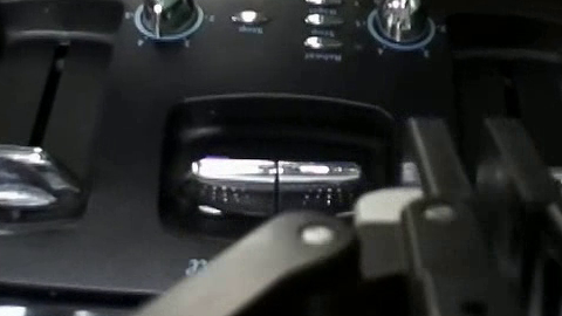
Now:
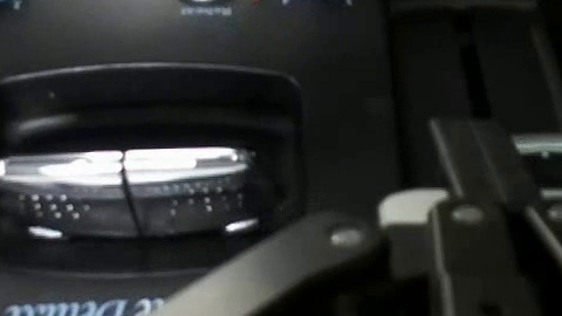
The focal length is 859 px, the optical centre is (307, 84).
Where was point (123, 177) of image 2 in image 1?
[275, 177]
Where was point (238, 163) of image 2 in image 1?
[354, 173]
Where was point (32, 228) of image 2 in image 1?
[201, 206]
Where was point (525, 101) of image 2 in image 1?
[551, 131]
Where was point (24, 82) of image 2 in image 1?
[195, 102]
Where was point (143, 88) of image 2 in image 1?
[276, 111]
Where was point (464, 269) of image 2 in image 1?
on the gripper
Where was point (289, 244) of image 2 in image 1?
on the gripper
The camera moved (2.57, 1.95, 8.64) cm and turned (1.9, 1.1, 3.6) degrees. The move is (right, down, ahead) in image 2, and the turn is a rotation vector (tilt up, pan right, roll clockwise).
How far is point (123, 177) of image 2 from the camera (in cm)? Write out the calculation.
Same point in image 1: (275, 177)
Lens distortion: small
With the camera's turn undone = (275, 177) rotated by (-1.9, -1.1, -3.6) degrees = (265, 208)
Parallax in x = 265 − 123 = 142 px
Pixels from centre = 265 − 307 = -42 px
Depth = (focal length × move right − pixels from centre × move ahead) ÷ parallax = (859 × 2.57 − (-42) × 8.64) ÷ 142 = (2207.63 − (-362.88)) ÷ 142 = 2570.51 ÷ 142 = 18.1 cm
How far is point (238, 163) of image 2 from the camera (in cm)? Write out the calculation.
Same point in image 1: (354, 173)
Lens distortion: small
With the camera's turn undone = (354, 173) rotated by (-1.9, -1.1, -3.6) degrees = (344, 199)
Parallax in x = 344 − 238 = 106 px
Pixels from centre = 344 − 307 = 37 px
Depth = (focal length × move right − pixels from centre × move ahead) ÷ parallax = (859 × 2.57 − 37 × 8.64) ÷ 106 = (2207.63 − 319.68) ÷ 106 = 1887.95 ÷ 106 = 17.8 cm
